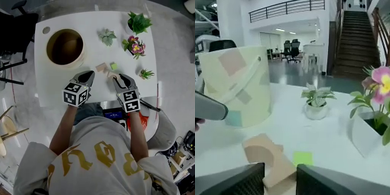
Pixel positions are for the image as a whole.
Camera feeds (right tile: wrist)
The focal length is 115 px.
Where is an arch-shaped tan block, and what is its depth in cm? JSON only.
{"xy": [257, 146], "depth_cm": 12.5}
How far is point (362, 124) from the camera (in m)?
0.173
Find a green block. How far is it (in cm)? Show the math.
Location: (303, 158)
Opposite edges: (293, 158), (313, 158)
Apparent span = 313 - 293 = 20 px
Physical span ~ 3.0 cm
Distance from the camera = focal length * physical span / apparent span = 115 * 3.0 / 20 = 17.2 cm
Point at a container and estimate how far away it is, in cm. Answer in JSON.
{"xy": [238, 96], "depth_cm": 23.9}
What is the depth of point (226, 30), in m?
1.198
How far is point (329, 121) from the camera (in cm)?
28.7
